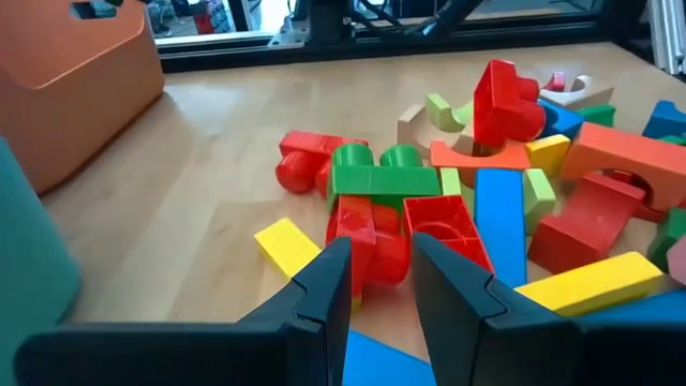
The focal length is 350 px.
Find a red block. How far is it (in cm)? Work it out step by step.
Pixel: (575, 236)
Endpoints: (563, 210), (613, 242)
Apparent size = sqrt((613 - 563)**2 + (242 - 210)**2) = 59 px
True size ~ 2.9 cm
Depth = focal length * true size / apparent size = 350 * 2.9 / 59 = 17.2 cm
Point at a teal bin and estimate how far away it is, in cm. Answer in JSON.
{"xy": [39, 269], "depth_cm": 17.1}
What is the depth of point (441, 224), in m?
0.179
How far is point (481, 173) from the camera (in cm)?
20.2
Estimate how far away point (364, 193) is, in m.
0.191
